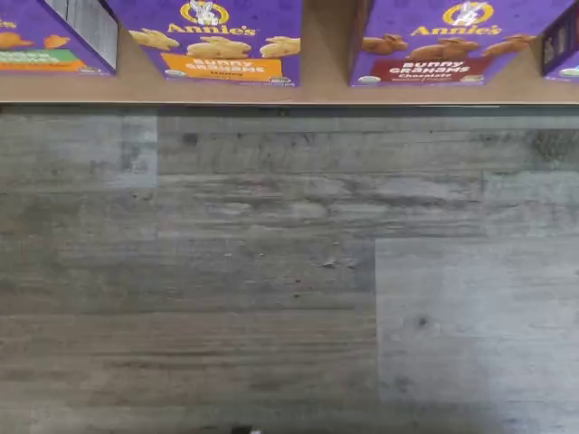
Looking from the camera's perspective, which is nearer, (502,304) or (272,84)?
(272,84)

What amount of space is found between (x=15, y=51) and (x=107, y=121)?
15.3 cm

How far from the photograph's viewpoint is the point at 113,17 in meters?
0.549

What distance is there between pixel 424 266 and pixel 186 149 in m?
0.303

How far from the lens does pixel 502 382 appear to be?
61.5cm

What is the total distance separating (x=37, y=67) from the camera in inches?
20.59

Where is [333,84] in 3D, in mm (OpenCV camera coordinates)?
(37, -147, 563)

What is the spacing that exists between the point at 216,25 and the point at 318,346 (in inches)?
14.25

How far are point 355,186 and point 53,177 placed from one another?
13.49 inches

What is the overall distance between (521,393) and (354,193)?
292 millimetres

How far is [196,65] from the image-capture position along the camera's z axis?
0.501 metres

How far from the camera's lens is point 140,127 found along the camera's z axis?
2.055 feet

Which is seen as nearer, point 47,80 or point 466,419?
point 47,80

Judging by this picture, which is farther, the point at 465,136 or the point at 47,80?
the point at 465,136

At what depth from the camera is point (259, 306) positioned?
0.617m

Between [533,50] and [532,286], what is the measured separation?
25.5cm

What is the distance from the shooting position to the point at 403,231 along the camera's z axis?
0.622 m

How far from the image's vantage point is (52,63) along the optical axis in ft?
1.687

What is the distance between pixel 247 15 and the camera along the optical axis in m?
0.392

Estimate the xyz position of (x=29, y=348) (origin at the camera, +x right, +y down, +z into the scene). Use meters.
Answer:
(-0.299, 0.136, 0.613)

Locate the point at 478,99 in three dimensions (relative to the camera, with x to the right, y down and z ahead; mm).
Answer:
(185, -130, 561)
